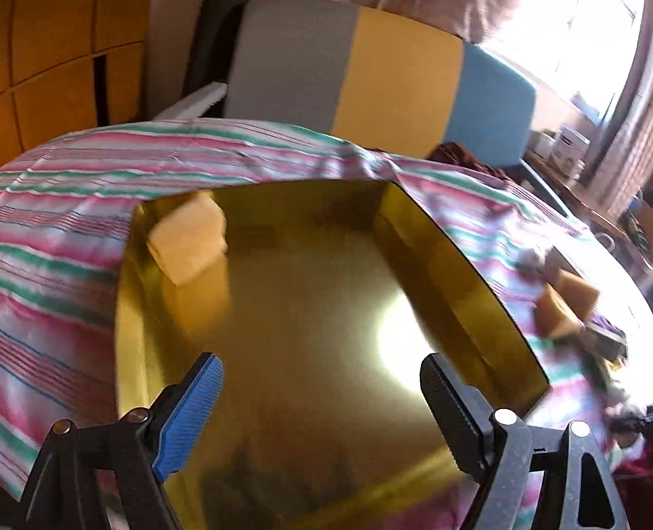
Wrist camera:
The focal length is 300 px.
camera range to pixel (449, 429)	8 cm
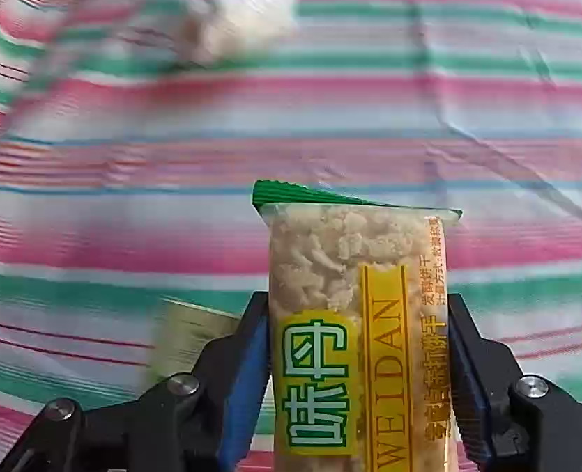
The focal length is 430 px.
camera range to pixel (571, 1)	23 cm
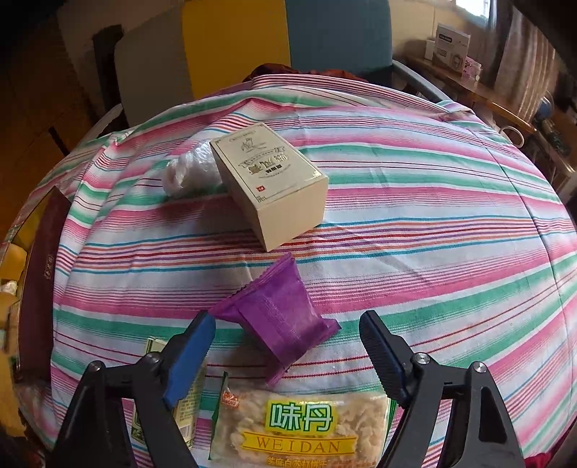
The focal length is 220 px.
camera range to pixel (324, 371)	12 cm
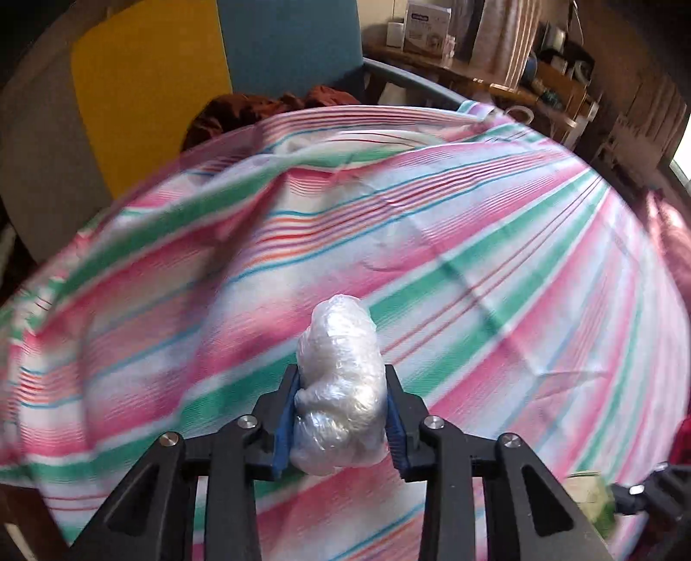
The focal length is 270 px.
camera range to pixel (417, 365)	13 cm
